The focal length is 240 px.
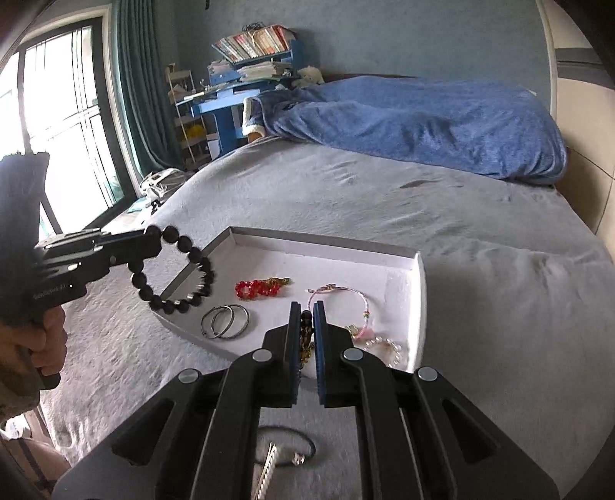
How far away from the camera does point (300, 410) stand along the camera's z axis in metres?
0.18

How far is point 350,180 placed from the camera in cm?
56.3

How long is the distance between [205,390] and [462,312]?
286 mm

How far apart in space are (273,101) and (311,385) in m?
1.13

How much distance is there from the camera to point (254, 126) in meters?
0.92

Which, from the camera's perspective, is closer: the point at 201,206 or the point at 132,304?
the point at 132,304

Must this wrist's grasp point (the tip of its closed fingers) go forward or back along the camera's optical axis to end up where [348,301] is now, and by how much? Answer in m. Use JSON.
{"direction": "forward", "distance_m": 0.144}

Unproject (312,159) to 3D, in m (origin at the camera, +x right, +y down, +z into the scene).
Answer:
(0.026, -0.309, 0.743)

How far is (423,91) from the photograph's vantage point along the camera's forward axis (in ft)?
2.47

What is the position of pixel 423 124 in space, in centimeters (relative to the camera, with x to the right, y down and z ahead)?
(43.5, -47.4, 69.9)

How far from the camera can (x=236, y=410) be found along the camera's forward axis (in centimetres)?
5.3

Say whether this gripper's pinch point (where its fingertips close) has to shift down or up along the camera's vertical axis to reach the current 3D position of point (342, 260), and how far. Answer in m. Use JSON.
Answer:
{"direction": "up", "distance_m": 0.026}

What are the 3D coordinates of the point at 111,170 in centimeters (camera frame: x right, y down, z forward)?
(-169.2, -71.5, 145.7)

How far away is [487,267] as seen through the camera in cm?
28.8

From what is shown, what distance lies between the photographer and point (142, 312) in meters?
0.28

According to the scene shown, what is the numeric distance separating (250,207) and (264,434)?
43.6cm

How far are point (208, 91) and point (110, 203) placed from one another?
130.2 cm

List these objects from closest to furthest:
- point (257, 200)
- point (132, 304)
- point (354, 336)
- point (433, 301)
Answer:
point (354, 336)
point (433, 301)
point (132, 304)
point (257, 200)

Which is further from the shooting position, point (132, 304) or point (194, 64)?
point (194, 64)

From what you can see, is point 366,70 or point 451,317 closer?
point 451,317

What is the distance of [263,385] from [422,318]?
0.19 m

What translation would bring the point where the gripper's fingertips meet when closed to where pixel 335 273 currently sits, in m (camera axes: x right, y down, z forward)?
(0.040, -0.009, 0.184)

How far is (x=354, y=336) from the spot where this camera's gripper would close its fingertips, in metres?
0.12

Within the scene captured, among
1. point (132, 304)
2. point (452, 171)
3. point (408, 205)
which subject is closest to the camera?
point (132, 304)

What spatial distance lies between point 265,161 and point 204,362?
0.69 metres

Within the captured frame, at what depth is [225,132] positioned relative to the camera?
1.73 meters

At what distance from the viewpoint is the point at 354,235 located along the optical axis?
0.39m
